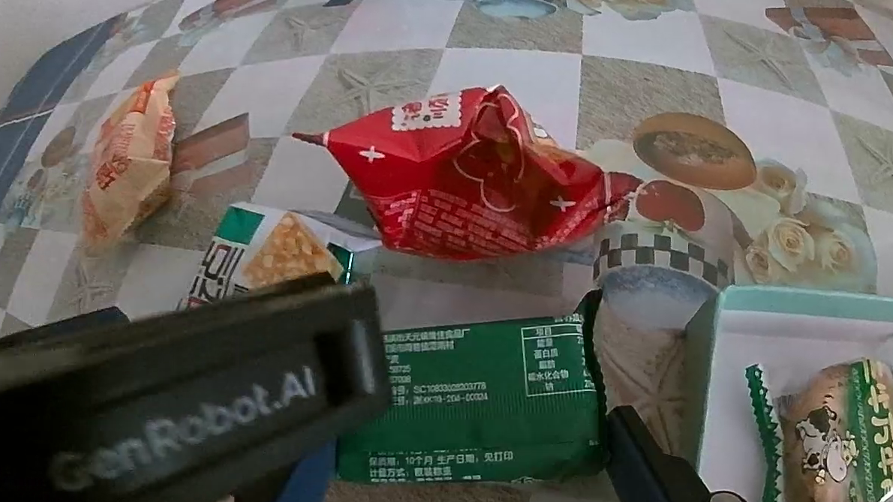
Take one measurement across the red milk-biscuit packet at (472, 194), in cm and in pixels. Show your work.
Physical size ≈ 4.3 cm
Edge pixels: (455, 93), (484, 257)
Apparent size = √((484 − 455)² + (257 − 93)²) = 167 px
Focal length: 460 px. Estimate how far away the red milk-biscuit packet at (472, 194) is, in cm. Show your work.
Distance = focal length × physical size ÷ apparent size = 460 × 4.3 ÷ 167 = 11.8 cm
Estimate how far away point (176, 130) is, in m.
0.22
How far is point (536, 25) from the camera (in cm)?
20.9
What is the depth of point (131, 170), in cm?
16.2
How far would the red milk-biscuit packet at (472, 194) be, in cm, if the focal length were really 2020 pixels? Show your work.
Distance = focal length × physical size ÷ apparent size = 2020 × 4.3 ÷ 167 = 52.0 cm
